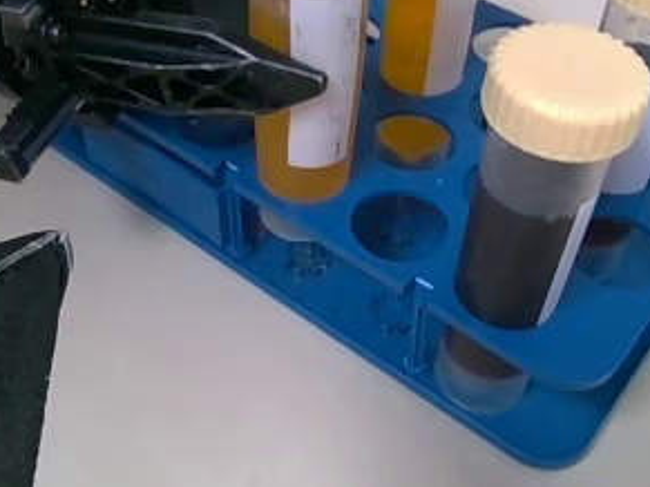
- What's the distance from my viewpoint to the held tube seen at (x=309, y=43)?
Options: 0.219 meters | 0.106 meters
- 0.219 meters
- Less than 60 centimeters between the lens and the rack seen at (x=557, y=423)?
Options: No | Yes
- Yes
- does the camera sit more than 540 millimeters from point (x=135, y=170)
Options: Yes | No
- No
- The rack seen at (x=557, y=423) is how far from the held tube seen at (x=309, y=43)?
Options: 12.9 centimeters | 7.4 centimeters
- 12.9 centimeters
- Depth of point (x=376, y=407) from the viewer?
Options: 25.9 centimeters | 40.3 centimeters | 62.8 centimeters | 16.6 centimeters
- 25.9 centimeters
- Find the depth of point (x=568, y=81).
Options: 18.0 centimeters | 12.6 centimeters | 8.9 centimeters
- 18.0 centimeters
